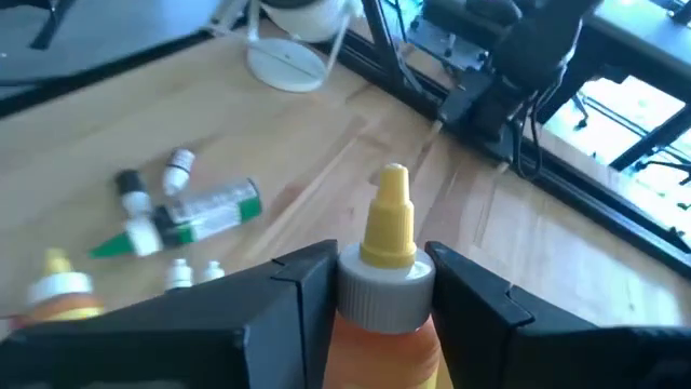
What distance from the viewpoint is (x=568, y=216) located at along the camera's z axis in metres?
0.474

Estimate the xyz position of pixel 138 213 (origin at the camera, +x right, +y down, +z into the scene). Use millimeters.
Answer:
(-162, 14, 264)

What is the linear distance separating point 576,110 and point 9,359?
3.403 metres

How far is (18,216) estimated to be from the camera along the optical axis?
0.807 feet

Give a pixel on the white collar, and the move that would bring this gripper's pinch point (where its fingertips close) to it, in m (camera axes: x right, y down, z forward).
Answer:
[380, 296], offset (-0.004, 0.006, -0.025)

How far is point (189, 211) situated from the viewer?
10.03 inches

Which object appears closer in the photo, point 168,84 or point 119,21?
point 168,84

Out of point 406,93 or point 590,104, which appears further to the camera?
point 590,104

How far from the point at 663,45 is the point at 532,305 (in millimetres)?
907

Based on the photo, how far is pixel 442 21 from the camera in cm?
71.1

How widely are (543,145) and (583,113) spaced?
2.819 metres

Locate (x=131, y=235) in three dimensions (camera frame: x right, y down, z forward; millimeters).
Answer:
(-150, 28, 236)

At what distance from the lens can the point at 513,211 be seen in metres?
0.440

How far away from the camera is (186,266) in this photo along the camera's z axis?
0.828 ft

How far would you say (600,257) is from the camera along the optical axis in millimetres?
442

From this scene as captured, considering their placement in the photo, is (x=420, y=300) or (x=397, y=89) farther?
(x=397, y=89)

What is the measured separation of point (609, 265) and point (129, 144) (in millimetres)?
555

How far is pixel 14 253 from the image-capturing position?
0.232 meters
